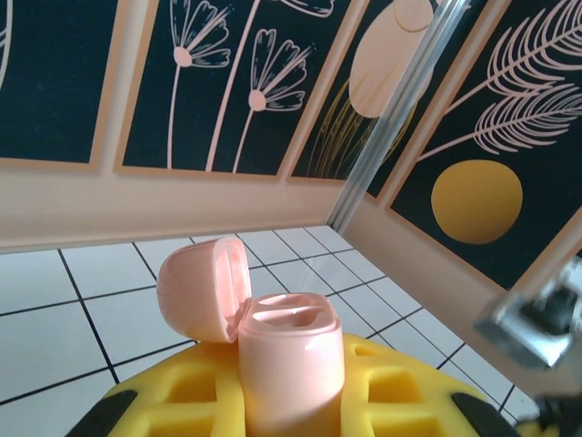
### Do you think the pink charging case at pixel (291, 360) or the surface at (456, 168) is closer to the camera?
The pink charging case at pixel (291, 360).

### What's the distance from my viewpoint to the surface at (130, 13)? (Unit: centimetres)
40.5 centimetres.

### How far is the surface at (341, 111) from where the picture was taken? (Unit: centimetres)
74.3 centimetres.

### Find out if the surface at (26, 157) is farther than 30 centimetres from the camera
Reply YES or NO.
YES.

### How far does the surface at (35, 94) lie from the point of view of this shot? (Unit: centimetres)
39.3 centimetres.

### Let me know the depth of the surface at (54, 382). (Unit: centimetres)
33.4 centimetres.

